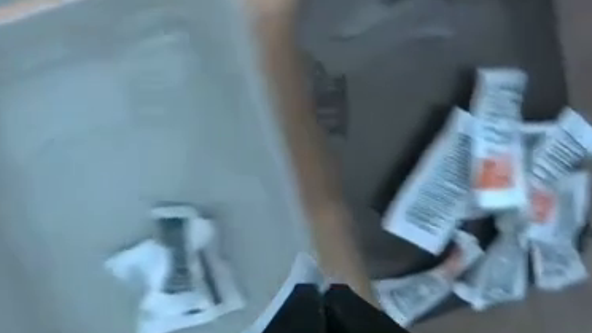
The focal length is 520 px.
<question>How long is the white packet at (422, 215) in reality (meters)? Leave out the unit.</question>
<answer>0.054</answer>
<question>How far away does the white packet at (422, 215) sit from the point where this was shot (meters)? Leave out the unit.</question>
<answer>0.239</answer>
